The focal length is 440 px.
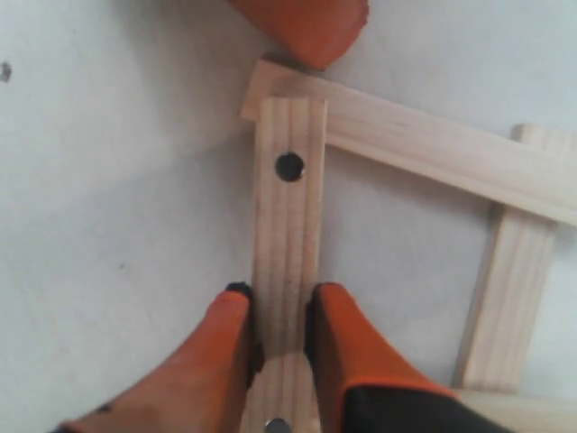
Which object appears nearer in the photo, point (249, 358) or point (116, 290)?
point (249, 358)

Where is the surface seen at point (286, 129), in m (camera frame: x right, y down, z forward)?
(0.000, -0.016, 0.104)

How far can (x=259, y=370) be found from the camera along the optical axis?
7.6 centimetres

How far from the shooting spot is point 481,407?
14.5 cm

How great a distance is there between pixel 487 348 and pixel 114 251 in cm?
12.3

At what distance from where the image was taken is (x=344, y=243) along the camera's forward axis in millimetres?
141

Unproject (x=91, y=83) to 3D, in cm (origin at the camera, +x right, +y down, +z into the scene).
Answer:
(-5.7, -3.3, 13.0)

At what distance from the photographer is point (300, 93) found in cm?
13.2

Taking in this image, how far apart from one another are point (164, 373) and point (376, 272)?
0.087 meters

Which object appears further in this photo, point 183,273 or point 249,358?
point 183,273

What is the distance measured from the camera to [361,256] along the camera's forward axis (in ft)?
0.465

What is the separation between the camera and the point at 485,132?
0.444ft

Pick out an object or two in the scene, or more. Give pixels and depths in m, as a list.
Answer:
- cross stick [509,289]: 0.146 m
- plain stick [433,145]: 0.135 m
- holed stick [288,234]: 0.107 m

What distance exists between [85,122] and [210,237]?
0.162ft

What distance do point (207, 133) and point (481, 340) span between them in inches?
4.36

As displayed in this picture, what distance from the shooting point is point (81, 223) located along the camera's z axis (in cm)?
13.3

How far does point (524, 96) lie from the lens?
142 millimetres

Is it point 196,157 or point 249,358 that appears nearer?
point 249,358
